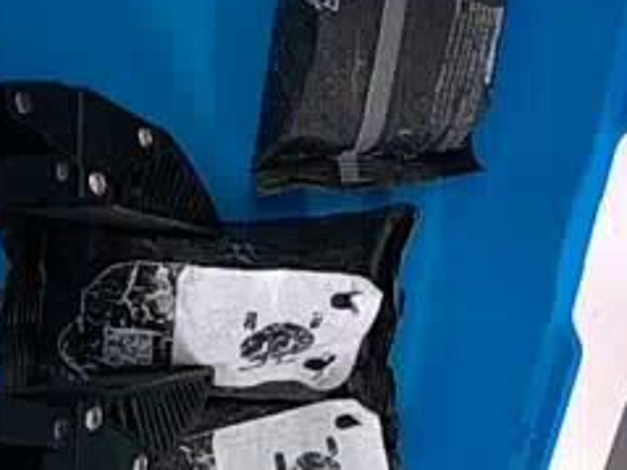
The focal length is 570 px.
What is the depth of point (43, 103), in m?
0.11
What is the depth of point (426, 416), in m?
0.27
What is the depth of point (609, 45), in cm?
18.4
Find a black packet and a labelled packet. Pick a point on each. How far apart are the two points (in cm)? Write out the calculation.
Black packet: at (384, 53), depth ≈ 17.5 cm
Labelled packet: at (261, 303), depth ≈ 17.7 cm
Gap in the image plane ≈ 8.6 cm
Depth gap = 17.7 − 17.5 = 0.2 cm
Straight-line distance = √(gap in the image plane² + depth gap²) = √(8.6² + 0.2²) = 8.6 cm
